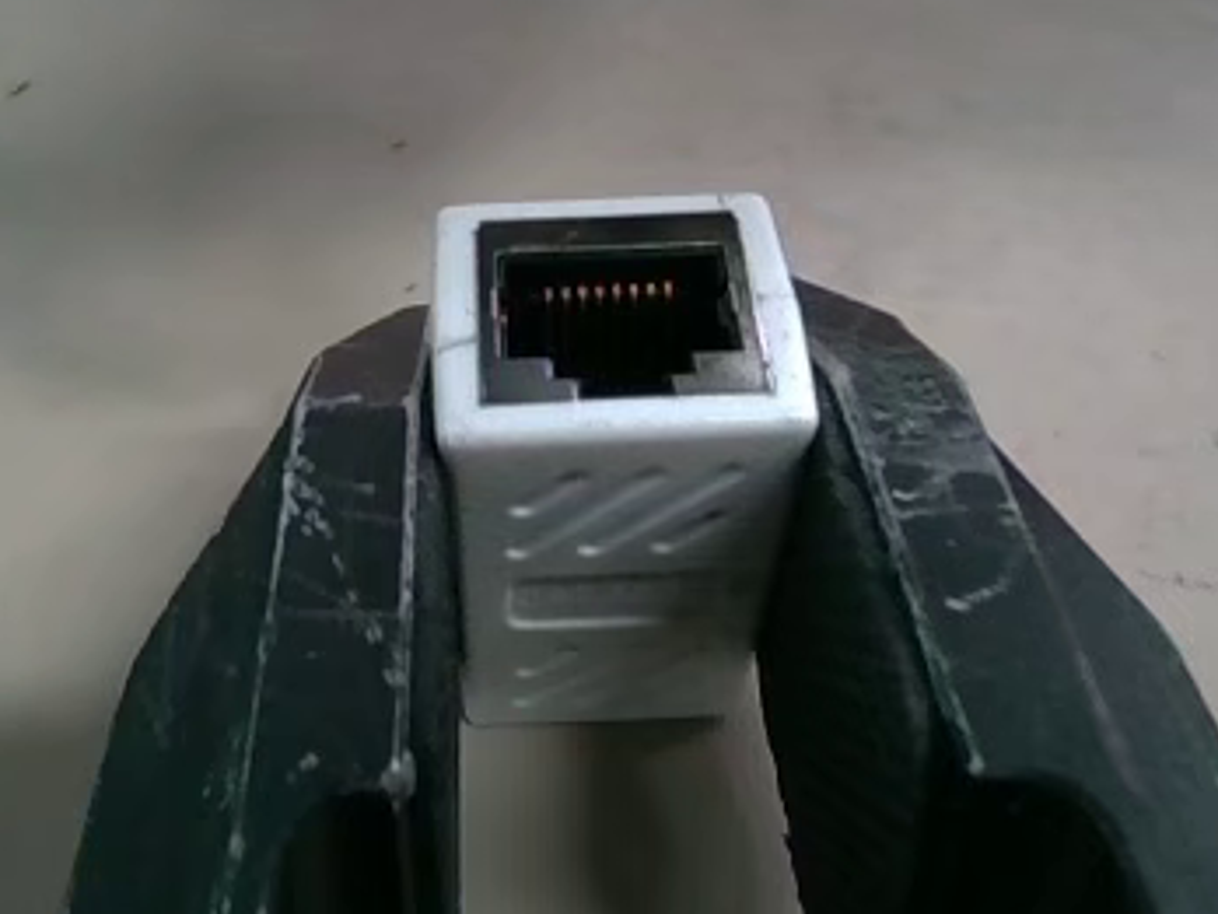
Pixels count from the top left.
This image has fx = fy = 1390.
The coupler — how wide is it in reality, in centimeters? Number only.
2.0
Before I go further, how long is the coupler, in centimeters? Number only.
3.4
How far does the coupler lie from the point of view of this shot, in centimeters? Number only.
7.5
